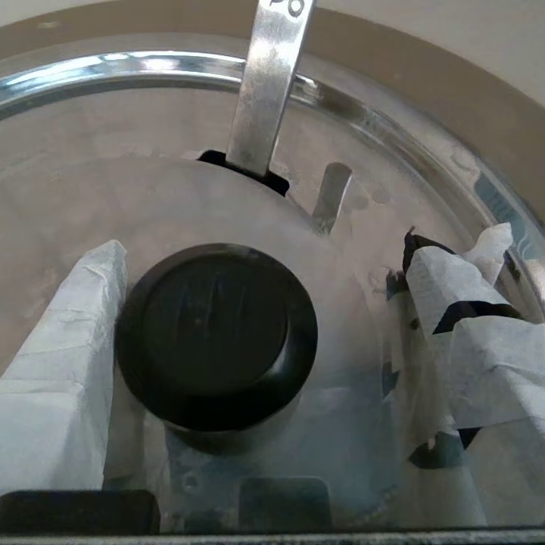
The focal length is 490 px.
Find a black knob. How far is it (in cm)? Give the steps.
Position in the image: (216, 332)
Edge pixels: (212, 244), (221, 431)
Span in pixels = √((221 − 212)² + (431 − 244)²) = 187 px
Actual span ≈ 4.2 cm
Depth = focal length × actual span ÷ span in pixels = 490 × 4.2 ÷ 187 = 11.0 cm
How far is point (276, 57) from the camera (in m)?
0.133
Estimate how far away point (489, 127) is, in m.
0.162
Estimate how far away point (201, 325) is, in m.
0.109
